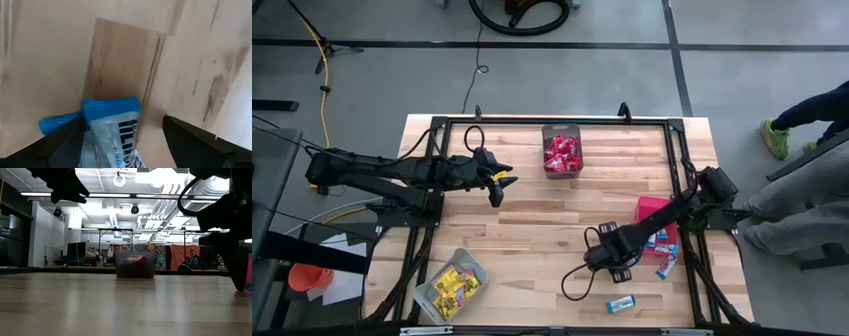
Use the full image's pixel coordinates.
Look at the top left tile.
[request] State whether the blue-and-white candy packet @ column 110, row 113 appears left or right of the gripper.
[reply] Left
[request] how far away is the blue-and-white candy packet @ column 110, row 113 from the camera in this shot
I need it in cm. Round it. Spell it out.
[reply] Nine centimetres
